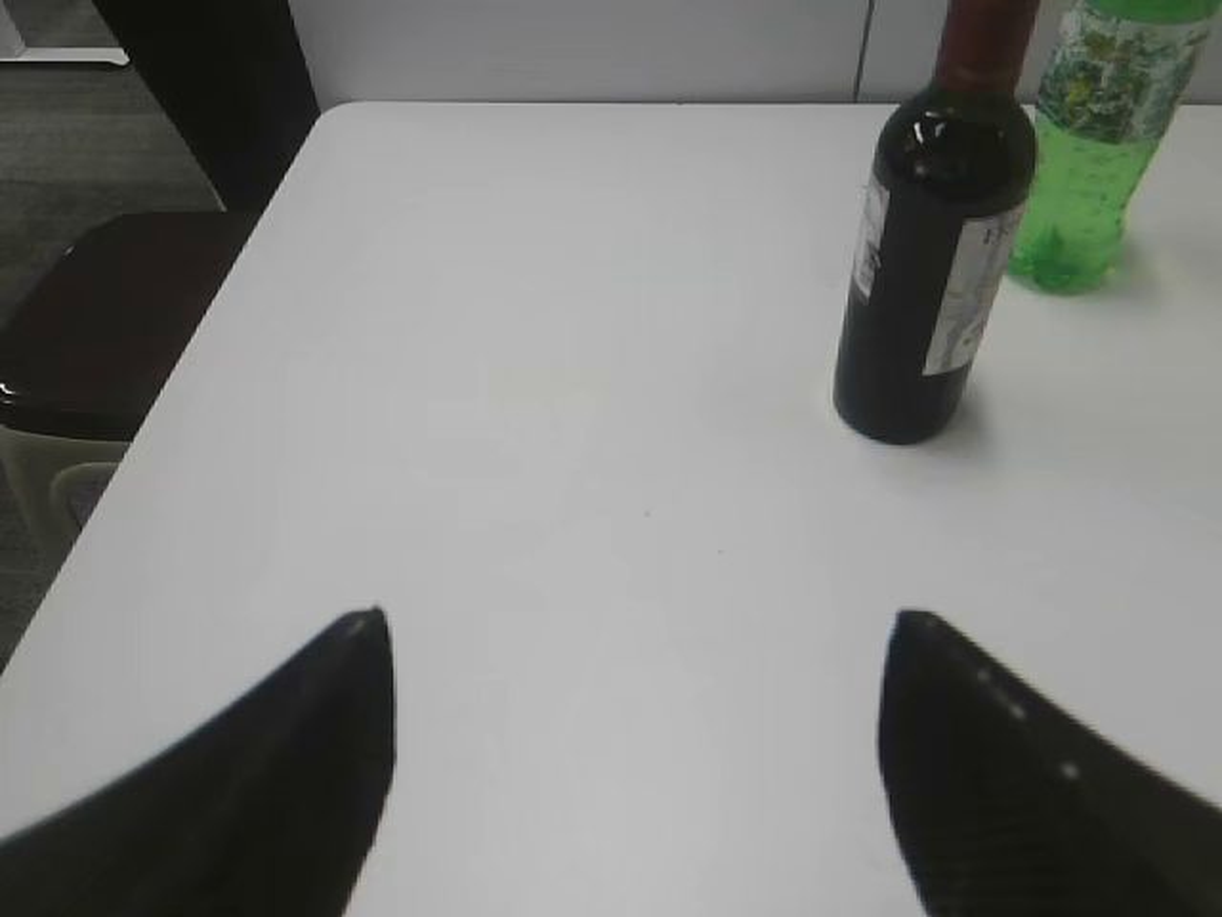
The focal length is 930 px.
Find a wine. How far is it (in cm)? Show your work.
Position in the image: (932, 249)
Opposite edges: (868, 199), (1015, 233)
Size in the image = √((1015 − 868)² + (233 − 199)²) = 151 px
Actual size ≈ 5.5 cm
Distance from the camera = focal length × actual size / size in the image = 930 × 5.5 / 151 = 33.9 cm
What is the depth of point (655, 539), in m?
0.401
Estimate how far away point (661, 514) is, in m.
0.409
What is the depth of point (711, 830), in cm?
31.9
